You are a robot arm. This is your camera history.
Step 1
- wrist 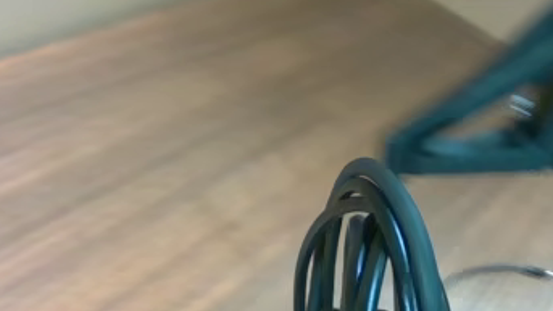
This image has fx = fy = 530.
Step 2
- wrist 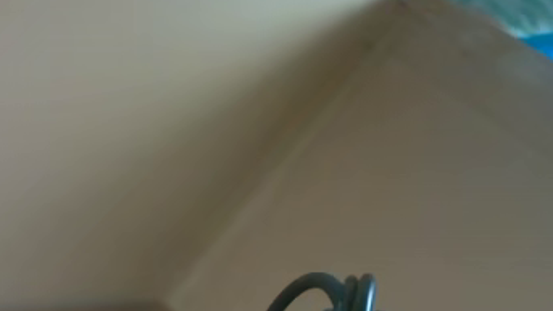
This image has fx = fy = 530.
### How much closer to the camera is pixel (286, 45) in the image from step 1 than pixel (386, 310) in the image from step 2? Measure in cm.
13.2 cm.

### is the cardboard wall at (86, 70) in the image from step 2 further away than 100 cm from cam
No.

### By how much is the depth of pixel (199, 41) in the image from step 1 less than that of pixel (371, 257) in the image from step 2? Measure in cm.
18.9 cm.

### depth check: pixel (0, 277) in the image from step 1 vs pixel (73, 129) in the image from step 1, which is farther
Pixel (73, 129) in the image from step 1.

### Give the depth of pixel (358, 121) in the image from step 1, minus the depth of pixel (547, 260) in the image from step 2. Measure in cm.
-11.7 cm.

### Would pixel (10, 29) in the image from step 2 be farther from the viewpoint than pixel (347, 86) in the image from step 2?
No.

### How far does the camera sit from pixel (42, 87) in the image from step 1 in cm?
About 61.4 cm.

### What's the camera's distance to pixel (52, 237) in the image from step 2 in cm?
About 78.0 cm.

